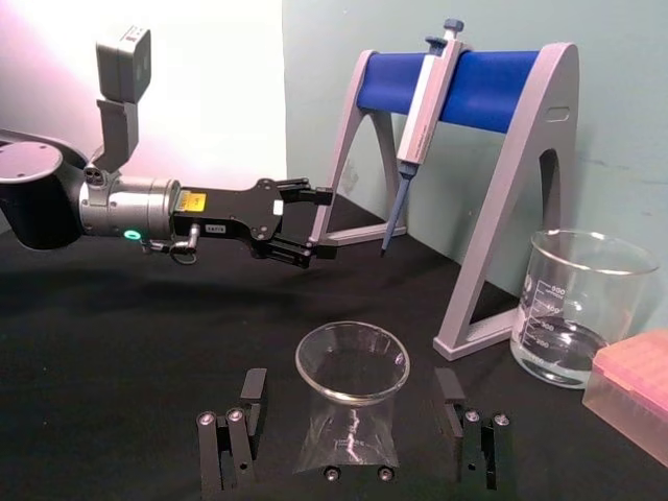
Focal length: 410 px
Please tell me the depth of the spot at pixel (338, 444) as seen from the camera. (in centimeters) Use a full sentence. The distance from the camera to the spot at pixel (338, 444) is 14.0 centimetres.
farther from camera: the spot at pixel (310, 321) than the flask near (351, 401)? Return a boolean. true
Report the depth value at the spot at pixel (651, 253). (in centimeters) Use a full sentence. In camera coordinates, the spot at pixel (651, 253) has a depth of 35.8 centimetres.
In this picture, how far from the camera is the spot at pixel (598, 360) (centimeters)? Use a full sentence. The distance between the lens and the spot at pixel (598, 360) is 31.9 centimetres.
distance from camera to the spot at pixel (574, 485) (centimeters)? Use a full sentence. From where the picture was taken, the spot at pixel (574, 485) is about 27.0 centimetres away.
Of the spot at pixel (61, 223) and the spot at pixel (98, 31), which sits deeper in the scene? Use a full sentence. Between the spot at pixel (61, 223) and the spot at pixel (98, 31), the object deeper in the scene is the spot at pixel (98, 31).
